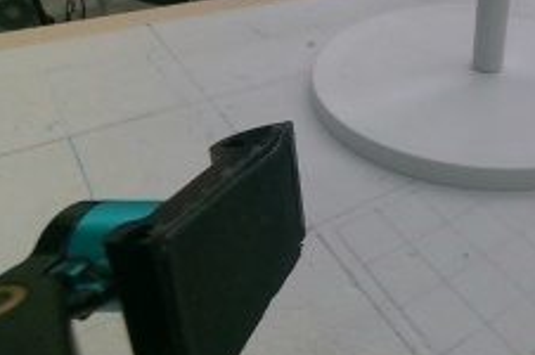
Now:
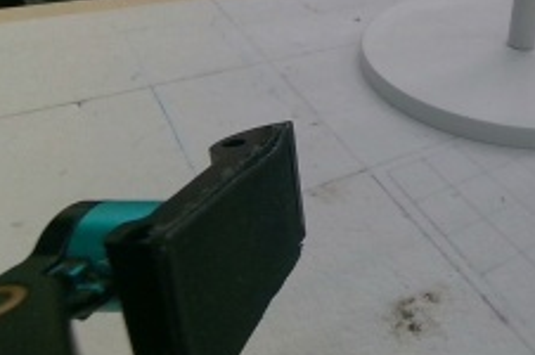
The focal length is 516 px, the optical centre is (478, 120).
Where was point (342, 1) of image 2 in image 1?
[294, 23]
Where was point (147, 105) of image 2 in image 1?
[63, 161]
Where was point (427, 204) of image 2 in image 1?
[380, 268]
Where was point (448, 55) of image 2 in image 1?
[407, 83]
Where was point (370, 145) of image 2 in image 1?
[317, 196]
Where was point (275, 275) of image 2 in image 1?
on the gripper
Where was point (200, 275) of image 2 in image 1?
on the gripper
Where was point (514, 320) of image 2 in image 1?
out of view
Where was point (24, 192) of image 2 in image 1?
out of view
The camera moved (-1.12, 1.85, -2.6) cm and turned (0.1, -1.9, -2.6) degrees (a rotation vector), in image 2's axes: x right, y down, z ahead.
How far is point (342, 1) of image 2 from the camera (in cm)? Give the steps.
Same point in image 1: (294, 23)
Lens distortion: small
Corrected for the turn = (294, 23) rotated by (-0.1, 1.9, 2.6) degrees = (318, 17)
Parallax in x = 318 − 342 = -24 px
Pixels from centre = 318 − 478 = -160 px
Depth = (focal length × move right − pixels from centre × move ahead) / parallax = (516 × (-1.12) − (-160) × (-2.6)) / (-24) = (-577.92 − 416) / (-24) = -993.92 / (-24) = 41.4 cm
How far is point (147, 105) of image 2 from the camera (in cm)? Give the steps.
Same point in image 1: (63, 161)
Lens distortion: too large to triangulate
Estimated depth ≈ 26.5 cm
